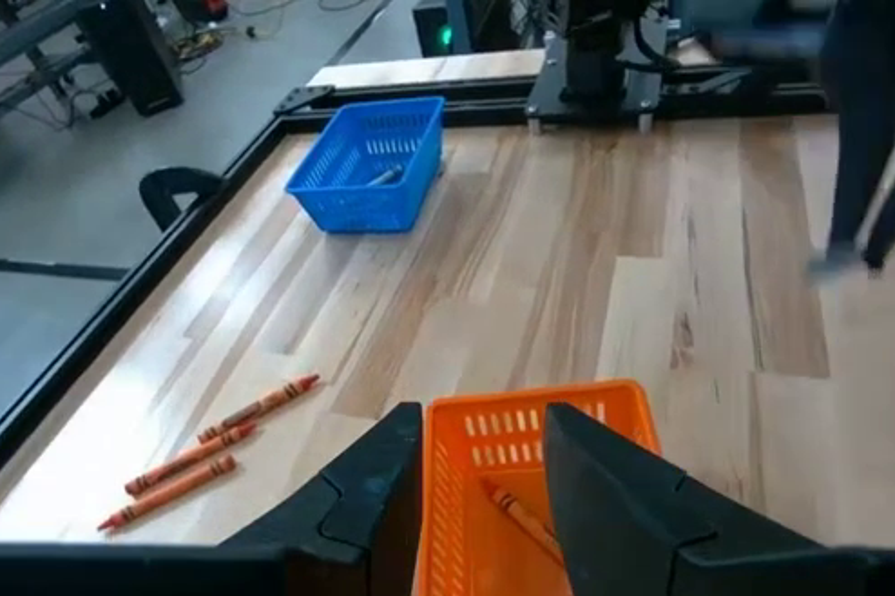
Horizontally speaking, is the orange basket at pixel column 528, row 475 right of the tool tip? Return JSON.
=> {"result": true}
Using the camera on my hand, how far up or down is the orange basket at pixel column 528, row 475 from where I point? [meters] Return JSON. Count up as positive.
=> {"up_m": -0.136}
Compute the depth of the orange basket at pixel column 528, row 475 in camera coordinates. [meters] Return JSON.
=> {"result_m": 0.334}
